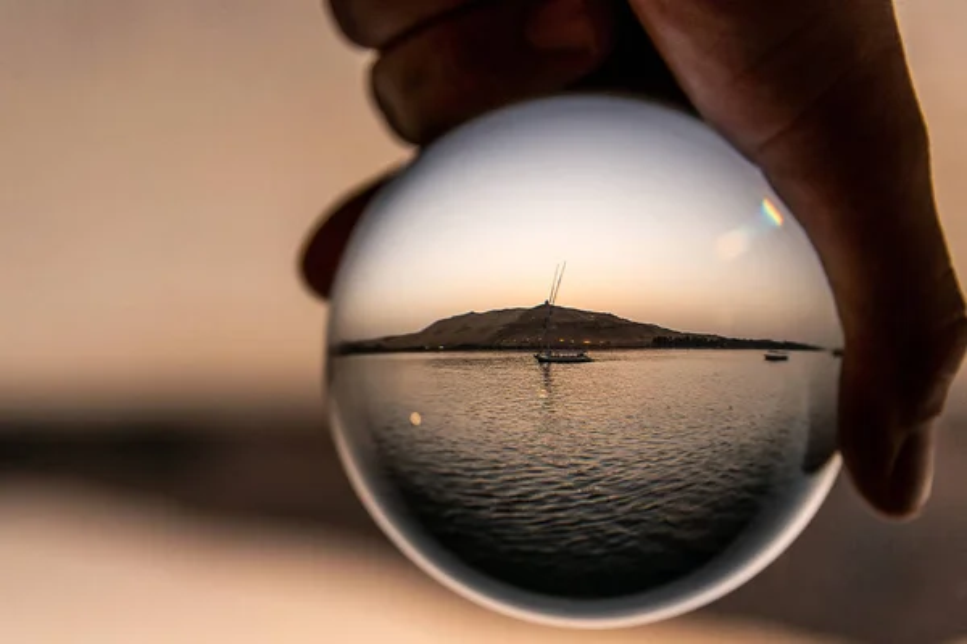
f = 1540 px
Compute the depth of the glass lens ball at x=584, y=361 in camera coordinates. Answer in m. No need to be exact.
0.22

Any idea how far the spot at x=890, y=140 is from the spot at x=521, y=429 (m)? No need to be exact.
0.07

Looking at this photo, what's the depth of the spot at x=521, y=429 (m)? No need to be exact.
0.23

How far from the camera would you say the spot at x=424, y=424 is (m)? No need to be exact.
0.24

Along the viewing direction, how far away is the spot at x=434, y=424 (m)? No need to be exact.
0.24

What's the z-distance of the spot at x=890, y=140 from the camera (m)? No need to be exact.
0.23

